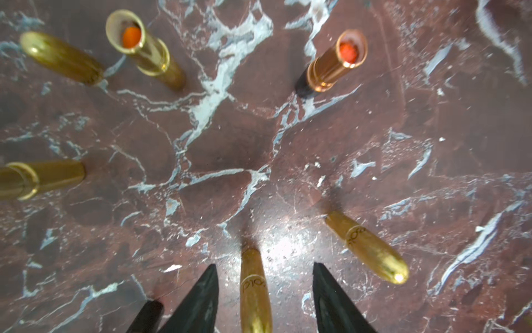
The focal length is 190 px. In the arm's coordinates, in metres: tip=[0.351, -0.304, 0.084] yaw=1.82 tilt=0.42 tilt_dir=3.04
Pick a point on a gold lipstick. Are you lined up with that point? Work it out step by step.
Gold lipstick: at (255, 290)
Where the gripper would land: (254, 222)
Error right in the image ~ -0.003 m
Error up in the image ~ -0.025 m
Image right, in the arm's axes = (cos(yaw), sin(yaw)) = (cos(1.82), sin(1.82)) = (-0.247, 0.969)
Image up, in the arm's axes = (-sin(yaw), cos(yaw)) = (-0.969, -0.247)
Move = error right * image right + error up * image up = -0.003 * (-0.247, 0.969) + (-0.025) * (-0.969, -0.247) = (0.025, 0.003) m
New position = tip + move = (0.351, -0.304) + (0.025, 0.003) = (0.376, -0.301) m
Length of the move = sqrt(0.025**2 + 0.003**2) = 0.025 m
Lined up (within 0.02 m)? 0.025 >= 0.02, so no
